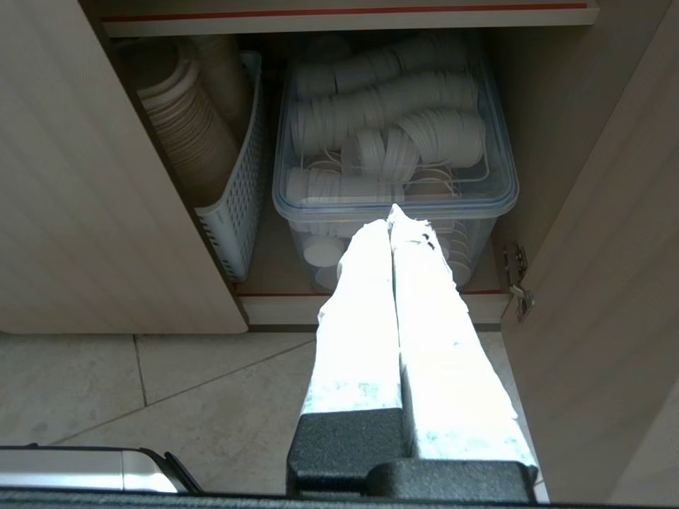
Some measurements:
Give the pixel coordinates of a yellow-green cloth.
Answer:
I don't see the yellow-green cloth anywhere in the frame.
